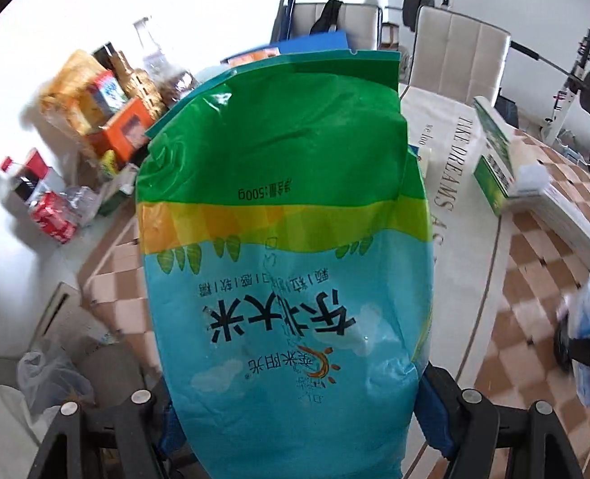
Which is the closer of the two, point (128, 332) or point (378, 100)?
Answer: point (378, 100)
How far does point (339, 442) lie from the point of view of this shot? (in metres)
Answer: 0.073
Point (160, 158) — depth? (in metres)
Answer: 0.072
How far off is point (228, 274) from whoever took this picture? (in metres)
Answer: 0.074
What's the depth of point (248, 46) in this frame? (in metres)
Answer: 0.807
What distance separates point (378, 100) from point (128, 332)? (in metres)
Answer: 0.395
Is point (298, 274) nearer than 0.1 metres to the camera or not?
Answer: Yes.
